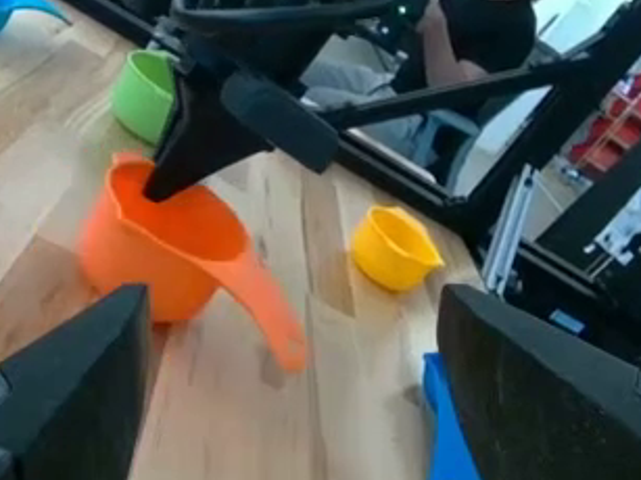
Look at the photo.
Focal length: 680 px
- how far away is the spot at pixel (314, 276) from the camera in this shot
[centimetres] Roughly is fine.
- 52 cm
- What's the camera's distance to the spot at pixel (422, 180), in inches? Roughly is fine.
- 33 in
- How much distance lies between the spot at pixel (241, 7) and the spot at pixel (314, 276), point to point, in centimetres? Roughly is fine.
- 23 cm
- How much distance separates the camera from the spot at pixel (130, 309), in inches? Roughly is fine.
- 4 in
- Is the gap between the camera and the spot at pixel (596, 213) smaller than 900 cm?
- Yep
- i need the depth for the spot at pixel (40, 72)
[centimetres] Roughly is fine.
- 51 cm
